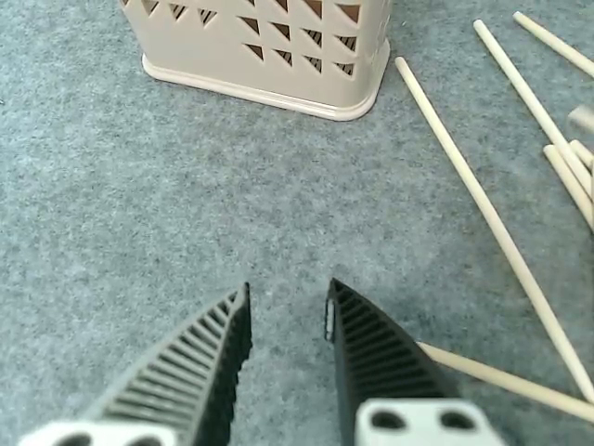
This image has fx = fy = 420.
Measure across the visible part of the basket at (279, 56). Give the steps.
Actual size ≈ 14.4 cm
Edges: (142, 60), (387, 60)
Apparent size = 387 − 142 = 245 px
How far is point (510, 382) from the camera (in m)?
0.171
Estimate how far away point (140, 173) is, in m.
0.229
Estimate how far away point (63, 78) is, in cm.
25.9
